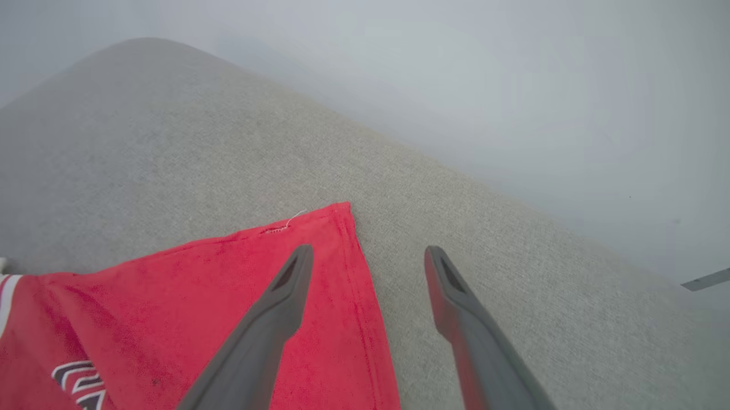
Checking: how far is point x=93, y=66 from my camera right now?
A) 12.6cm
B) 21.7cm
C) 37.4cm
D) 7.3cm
C) 37.4cm

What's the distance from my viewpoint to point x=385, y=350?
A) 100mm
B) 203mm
B) 203mm

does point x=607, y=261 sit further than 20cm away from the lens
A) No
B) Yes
B) Yes

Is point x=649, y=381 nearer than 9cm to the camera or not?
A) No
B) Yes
A) No

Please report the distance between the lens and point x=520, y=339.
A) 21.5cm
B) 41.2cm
A) 21.5cm

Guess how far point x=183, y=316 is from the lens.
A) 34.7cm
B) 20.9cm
B) 20.9cm

